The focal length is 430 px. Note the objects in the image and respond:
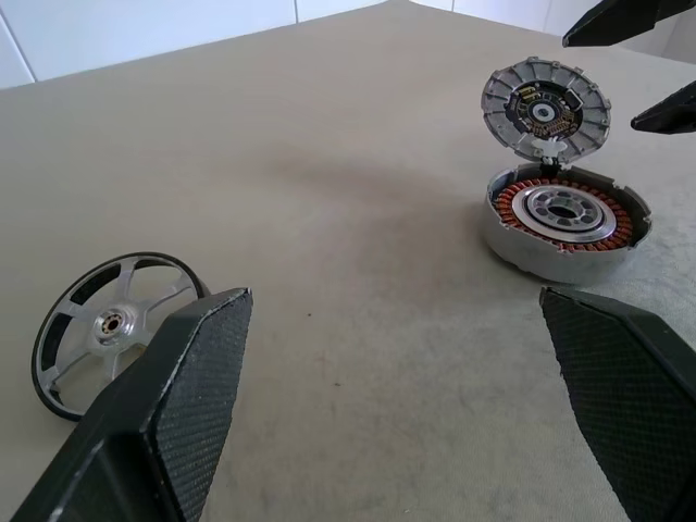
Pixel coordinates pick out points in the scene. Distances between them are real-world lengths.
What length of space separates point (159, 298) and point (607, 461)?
19.0 cm

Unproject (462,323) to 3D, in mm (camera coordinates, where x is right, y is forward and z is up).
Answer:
(61, 229, -32)

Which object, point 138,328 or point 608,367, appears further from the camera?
point 138,328

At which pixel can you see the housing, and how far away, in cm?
(564, 218), 25.7 cm

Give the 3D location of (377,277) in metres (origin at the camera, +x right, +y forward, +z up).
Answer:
(0.017, 0.254, -0.008)

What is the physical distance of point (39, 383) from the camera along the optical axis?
0.186 m

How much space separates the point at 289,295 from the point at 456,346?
9.6 cm

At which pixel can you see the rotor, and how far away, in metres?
[114,327], 0.197 metres

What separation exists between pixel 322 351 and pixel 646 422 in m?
0.163

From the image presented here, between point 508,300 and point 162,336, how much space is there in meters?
0.208

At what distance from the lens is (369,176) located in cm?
33.4

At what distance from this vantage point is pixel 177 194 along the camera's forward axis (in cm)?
32.2

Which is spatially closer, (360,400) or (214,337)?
(214,337)

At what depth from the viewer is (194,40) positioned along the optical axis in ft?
1.983

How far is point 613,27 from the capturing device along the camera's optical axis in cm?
23.2

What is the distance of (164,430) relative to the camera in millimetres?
59

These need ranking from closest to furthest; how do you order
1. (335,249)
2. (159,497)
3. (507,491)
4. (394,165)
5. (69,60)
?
(159,497), (507,491), (335,249), (394,165), (69,60)

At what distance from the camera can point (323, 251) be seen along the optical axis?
0.272 meters

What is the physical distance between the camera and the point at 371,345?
0.219 meters

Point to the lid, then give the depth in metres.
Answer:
(546, 109), 0.294 metres
